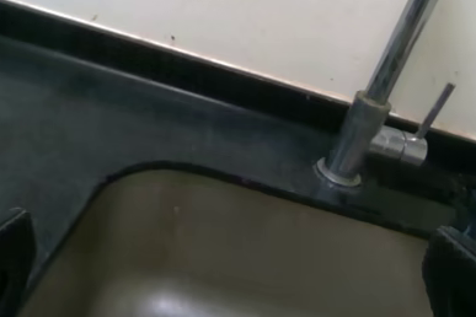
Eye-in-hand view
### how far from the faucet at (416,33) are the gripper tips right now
~34.7 centimeters.

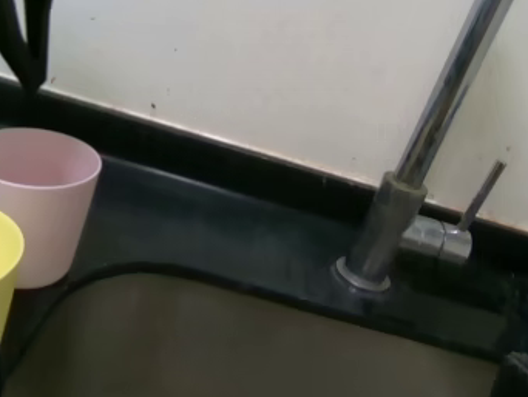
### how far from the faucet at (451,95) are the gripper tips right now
~33.9 centimeters.

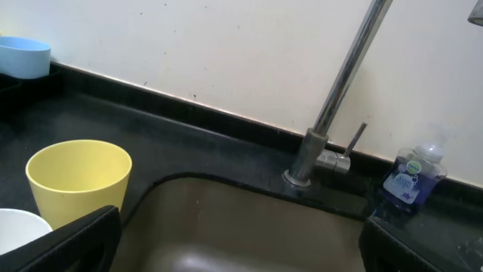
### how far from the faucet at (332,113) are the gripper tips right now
~34.3 centimeters.

